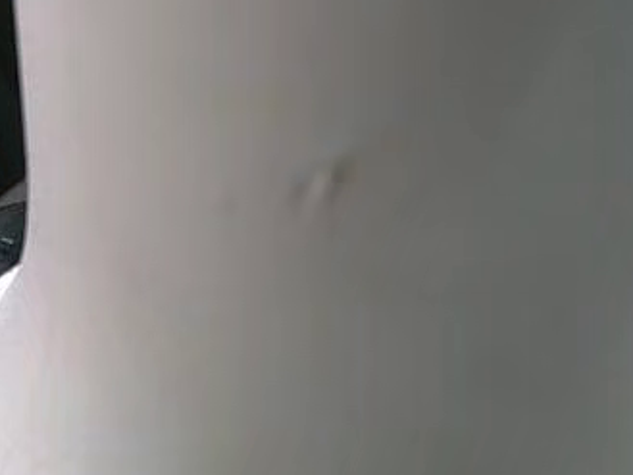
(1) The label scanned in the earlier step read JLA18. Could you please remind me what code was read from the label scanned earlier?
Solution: JLA18
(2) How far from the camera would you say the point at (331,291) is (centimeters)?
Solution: 5.7
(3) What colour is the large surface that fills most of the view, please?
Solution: The large surface is a pale grey.
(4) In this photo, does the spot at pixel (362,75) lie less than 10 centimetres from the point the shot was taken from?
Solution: Yes
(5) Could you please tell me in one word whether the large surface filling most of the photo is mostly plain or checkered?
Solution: Plain
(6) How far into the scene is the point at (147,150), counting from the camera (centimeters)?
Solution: 6.4
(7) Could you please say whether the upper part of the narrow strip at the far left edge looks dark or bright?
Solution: It looks dark
